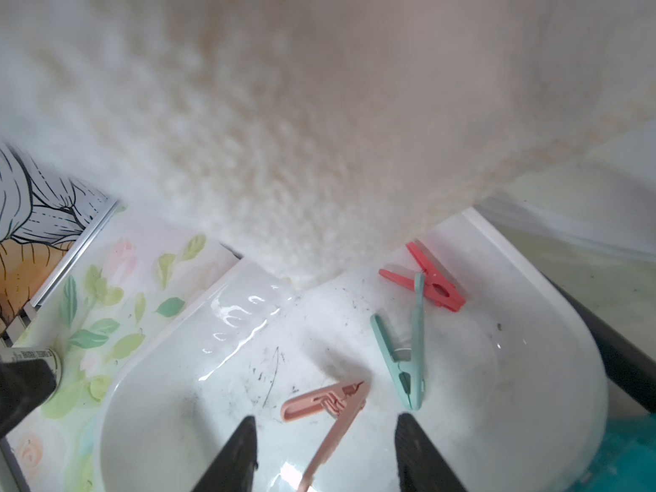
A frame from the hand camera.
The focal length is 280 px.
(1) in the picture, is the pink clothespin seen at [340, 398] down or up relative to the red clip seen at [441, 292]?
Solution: down
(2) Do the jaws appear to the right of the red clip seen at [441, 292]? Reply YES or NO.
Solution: NO
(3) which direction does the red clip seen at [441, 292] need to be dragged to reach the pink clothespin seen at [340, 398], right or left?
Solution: left
